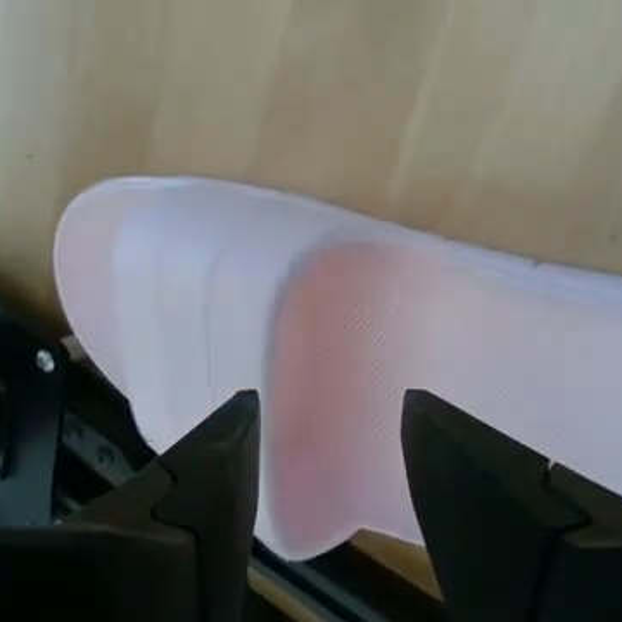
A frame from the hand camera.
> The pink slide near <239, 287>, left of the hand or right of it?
Left.
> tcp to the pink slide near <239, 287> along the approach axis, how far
5.7 cm.
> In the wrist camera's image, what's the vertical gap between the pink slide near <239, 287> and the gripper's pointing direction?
Up by 0.8 cm.
